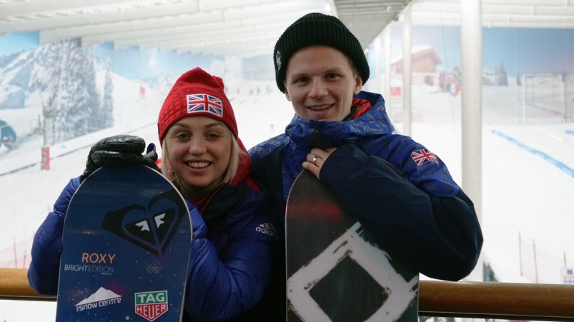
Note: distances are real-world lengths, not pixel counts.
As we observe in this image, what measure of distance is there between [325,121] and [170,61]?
41.7ft

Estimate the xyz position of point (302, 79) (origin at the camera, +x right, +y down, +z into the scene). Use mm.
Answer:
(35, -182, 982)

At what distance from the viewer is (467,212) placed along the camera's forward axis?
802 mm

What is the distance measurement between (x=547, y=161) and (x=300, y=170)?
12602mm

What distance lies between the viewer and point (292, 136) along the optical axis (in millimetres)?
948

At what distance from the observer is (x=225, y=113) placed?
40.2 inches

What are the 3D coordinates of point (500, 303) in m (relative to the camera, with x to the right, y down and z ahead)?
(0.47, 0.31, 0.96)

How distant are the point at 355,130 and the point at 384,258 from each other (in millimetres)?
288

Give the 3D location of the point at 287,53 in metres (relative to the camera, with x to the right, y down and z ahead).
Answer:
(0.00, -0.25, 1.00)

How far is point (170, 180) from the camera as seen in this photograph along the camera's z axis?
984mm

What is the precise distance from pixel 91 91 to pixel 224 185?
12.6m

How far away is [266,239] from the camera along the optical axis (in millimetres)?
946

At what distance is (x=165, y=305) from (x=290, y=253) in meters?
0.28

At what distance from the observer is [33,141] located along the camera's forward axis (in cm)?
1146

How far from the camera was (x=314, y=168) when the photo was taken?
0.91m

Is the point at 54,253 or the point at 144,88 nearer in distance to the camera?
the point at 54,253

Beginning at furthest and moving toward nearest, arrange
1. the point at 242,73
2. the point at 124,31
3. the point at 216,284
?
1. the point at 242,73
2. the point at 124,31
3. the point at 216,284

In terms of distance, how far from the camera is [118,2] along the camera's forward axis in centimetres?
743

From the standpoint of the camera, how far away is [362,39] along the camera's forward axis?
12054 millimetres

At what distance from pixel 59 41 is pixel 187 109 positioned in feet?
34.7

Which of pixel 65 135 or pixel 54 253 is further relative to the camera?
pixel 65 135

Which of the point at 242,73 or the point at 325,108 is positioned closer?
the point at 325,108

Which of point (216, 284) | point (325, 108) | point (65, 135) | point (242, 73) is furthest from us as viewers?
point (242, 73)
